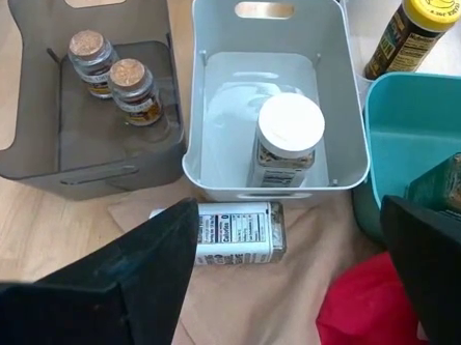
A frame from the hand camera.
### Relative to my gripper, is the cloth located at (364, 309) on the left or the right?
right

### Question for the scene: gripper goes 2.3 inches ahead in its facing direction — is the cloth located at (364, 309) still beyond it? Write 1 for yes and 0 for no.
1

### Based on the wrist camera, what up or down move of the end effector aligns it with the cloth located at (364, 309) (inches)? Use signs: + is up.
-5.6

